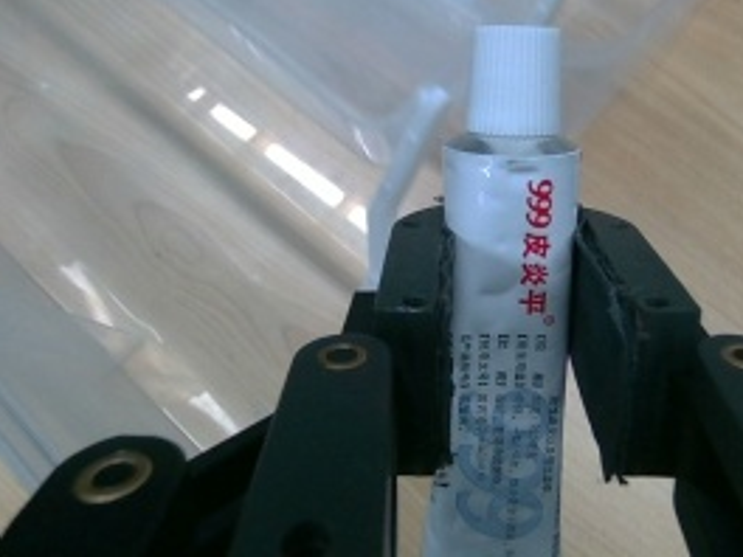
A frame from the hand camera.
**Question:** Would you be wrong to say the ribbed white plastic cap near (x=516, y=71) is in neither the centre nor the left of the picture?
**Answer:** no

**Question:** After turning this image 90 degrees to the left, is the tube near (x=510, y=305) in the top or bottom half?
**Answer:** top

